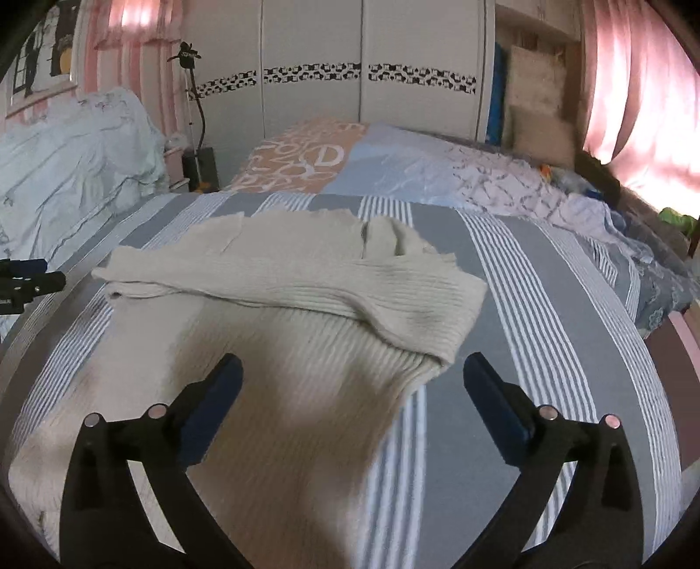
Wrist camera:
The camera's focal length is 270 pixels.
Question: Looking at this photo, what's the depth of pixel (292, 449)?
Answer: About 0.150 meters

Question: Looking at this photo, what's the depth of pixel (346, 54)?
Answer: About 1.682 meters

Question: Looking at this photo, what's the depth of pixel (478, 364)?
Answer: About 0.095 meters

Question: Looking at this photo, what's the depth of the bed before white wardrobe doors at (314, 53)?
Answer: About 1.705 meters

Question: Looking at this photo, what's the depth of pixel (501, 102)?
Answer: About 1.758 meters

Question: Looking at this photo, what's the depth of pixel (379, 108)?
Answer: About 1.935 meters

